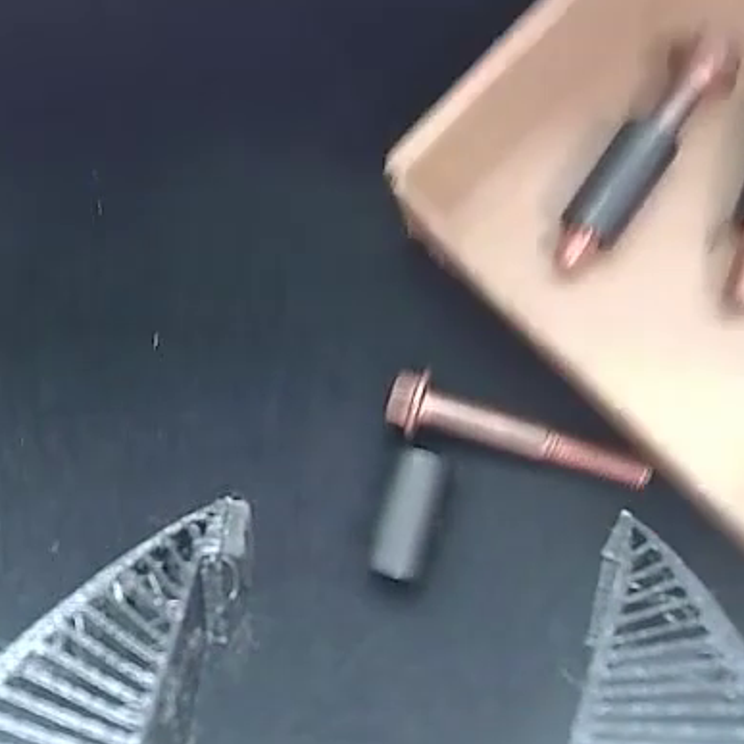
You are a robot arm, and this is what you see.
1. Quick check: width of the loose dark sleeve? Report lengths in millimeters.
It measures about 14 millimeters.
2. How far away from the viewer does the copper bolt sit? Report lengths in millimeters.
It's about 246 millimeters away.
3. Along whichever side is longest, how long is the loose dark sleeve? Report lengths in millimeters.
Estimated 38 millimeters.
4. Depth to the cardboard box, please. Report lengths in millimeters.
I'd say 258 millimeters.
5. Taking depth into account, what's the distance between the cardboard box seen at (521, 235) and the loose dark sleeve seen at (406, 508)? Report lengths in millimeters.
About 88 millimeters.
